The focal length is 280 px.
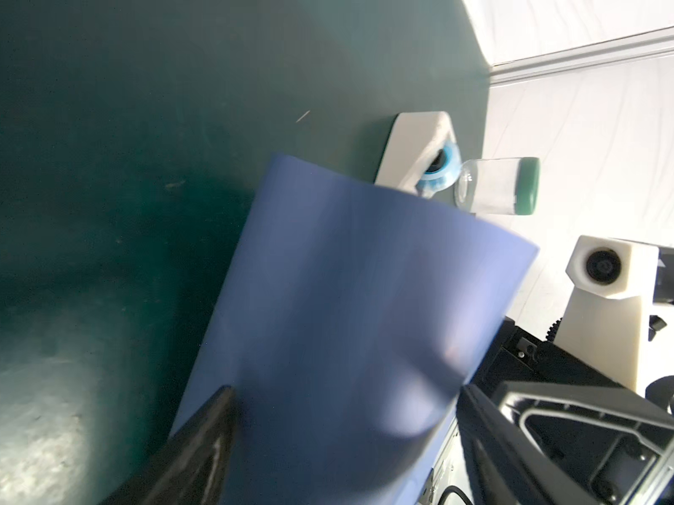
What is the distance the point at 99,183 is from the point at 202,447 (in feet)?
0.33

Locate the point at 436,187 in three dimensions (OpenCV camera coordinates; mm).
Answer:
(95, -58, 266)

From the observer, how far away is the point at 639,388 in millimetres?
151

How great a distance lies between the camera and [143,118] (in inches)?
4.72

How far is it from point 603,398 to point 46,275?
24.2cm

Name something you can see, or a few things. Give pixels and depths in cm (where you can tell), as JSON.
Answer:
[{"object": "paper", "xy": [341, 306]}, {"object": "white tape dispenser", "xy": [415, 148], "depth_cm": 25.7}]

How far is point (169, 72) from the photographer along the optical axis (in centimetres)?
12.5

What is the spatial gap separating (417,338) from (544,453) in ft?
0.45

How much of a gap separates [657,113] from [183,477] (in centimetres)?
76.5

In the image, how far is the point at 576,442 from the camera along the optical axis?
13.9 cm

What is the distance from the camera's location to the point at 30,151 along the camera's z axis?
0.10 metres

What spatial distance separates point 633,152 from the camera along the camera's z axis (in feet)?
1.59

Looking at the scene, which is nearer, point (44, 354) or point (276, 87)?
point (44, 354)

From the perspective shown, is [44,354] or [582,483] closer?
[44,354]

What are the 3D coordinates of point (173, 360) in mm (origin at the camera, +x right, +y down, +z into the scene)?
(-80, 49, 144)

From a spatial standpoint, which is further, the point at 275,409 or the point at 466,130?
the point at 466,130

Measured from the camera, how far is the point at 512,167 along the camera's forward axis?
0.41m

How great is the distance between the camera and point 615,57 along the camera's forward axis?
1.596ft
